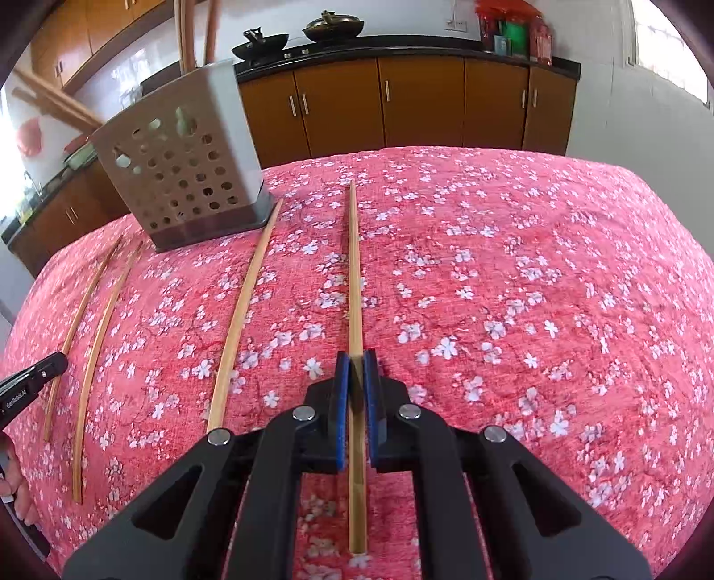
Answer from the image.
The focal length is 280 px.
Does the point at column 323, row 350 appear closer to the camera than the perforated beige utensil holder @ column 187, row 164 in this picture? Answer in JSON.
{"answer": true}
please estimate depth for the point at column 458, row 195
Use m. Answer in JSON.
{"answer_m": 0.22}
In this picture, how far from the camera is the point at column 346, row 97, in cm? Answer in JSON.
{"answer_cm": 104}
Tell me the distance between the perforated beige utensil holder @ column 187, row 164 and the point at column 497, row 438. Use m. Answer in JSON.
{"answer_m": 0.24}
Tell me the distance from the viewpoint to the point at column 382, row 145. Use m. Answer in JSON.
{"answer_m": 1.25}
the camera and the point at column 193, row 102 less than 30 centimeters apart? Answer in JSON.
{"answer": true}
